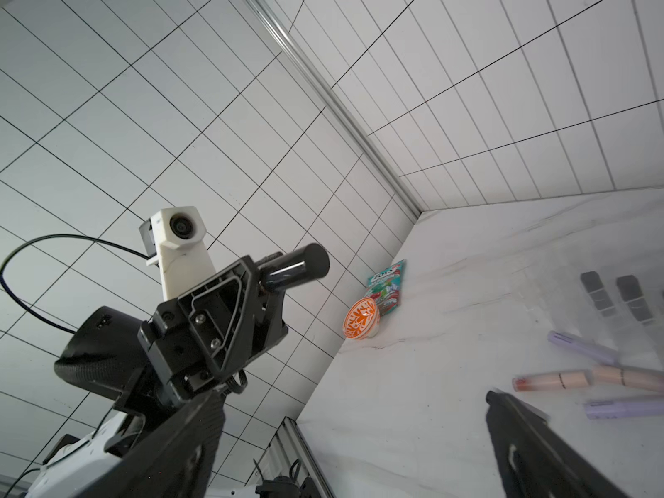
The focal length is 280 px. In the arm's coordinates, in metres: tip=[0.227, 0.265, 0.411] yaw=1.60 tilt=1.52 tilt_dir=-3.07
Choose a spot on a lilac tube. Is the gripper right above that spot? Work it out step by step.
Lilac tube: at (604, 355)
Spot straight below the gripper: below the picture
Gap right in the picture ≈ 0.118 m
Gap up in the picture ≈ 0.201 m
Picture right, in the arm's axes = (cos(yaw), sin(yaw)) = (cos(1.60), sin(1.60)) = (-0.029, 1.000)
Picture up, in the arm's axes = (-sin(yaw), cos(yaw)) = (-1.000, -0.029)
Move = gap right × picture right + gap up × picture up = 0.118 × (-0.029, 1.000) + 0.201 × (-1.000, -0.029) = (-0.204, 0.112) m
New position = tip + move = (0.227, 0.265) + (-0.204, 0.112) = (0.023, 0.377) m
Distance to move = √((-0.204)² + 0.112²) = 0.233 m
Lined up (within 0.02 m)? 0.233 ≥ 0.02, so no
